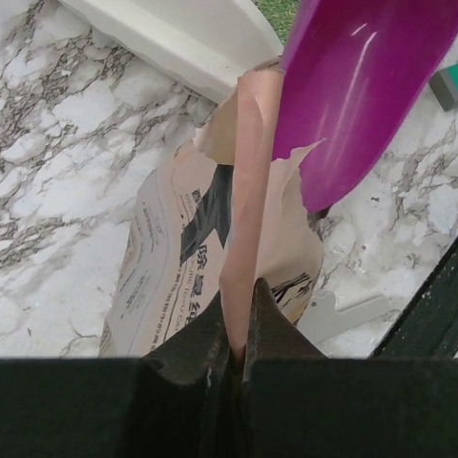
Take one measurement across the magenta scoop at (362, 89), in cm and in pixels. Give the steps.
Physical size ≈ 5.7 cm
Edges: (287, 42), (405, 116)
Size in pixels = √((405 − 287)² + (116 − 42)²) = 139 px
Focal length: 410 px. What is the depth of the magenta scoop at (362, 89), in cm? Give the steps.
Depth = focal length × physical size ÷ size in pixels = 410 × 5.7 ÷ 139 = 16.8 cm
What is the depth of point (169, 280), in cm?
21.0
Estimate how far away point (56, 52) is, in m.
0.396
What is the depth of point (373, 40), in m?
0.162
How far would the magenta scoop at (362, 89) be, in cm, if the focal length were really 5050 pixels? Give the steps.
Depth = focal length × physical size ÷ size in pixels = 5050 × 5.7 ÷ 139 = 207.1 cm
